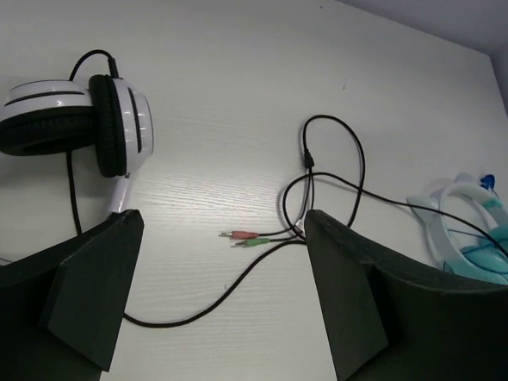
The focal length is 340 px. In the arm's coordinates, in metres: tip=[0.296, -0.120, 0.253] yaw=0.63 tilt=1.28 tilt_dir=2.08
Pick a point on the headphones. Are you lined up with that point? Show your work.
Headphones: at (46, 117)
Spot straight below the gripper: (144, 270)
Offset right in the image: about -0.105 m
Offset up in the image: about 0.110 m
Image right, in the arm's axes = (cos(yaw), sin(yaw)) = (cos(0.63), sin(0.63)) = (0.808, 0.589)
Image up, in the arm's axes = (-sin(yaw), cos(yaw)) = (-0.589, 0.808)
Move = offset right * image right + offset up * image up = -0.105 * (0.808, 0.589) + 0.110 * (-0.589, 0.808) = (-0.150, 0.027) m
Target = tip + move = (0.296, -0.120) + (-0.150, 0.027) = (0.146, -0.093) m
Distance to move = sqrt((-0.150)^2 + 0.027^2) = 0.152 m
Lined up (within 0.02 m)? 0.152 >= 0.02, so no
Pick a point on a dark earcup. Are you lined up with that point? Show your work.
Dark earcup: at (108, 127)
Spot straight below the gripper: (144, 270)
Offset right in the image: about -0.055 m
Offset up in the image: about 0.109 m
Image right, in the arm's axes = (cos(yaw), sin(yaw)) = (cos(0.63), sin(0.63)) = (0.808, 0.589)
Image up, in the arm's axes = (-sin(yaw), cos(yaw)) = (-0.589, 0.808)
Move = offset right * image right + offset up * image up = -0.055 * (0.808, 0.589) + 0.109 * (-0.589, 0.808) = (-0.109, 0.056) m
Target = tip + move = (0.296, -0.120) + (-0.109, 0.056) = (0.187, -0.064) m
Distance to move = sqrt((-0.109)^2 + 0.056^2) = 0.123 m
Lined up (within 0.02 m)? 0.123 >= 0.02, so no
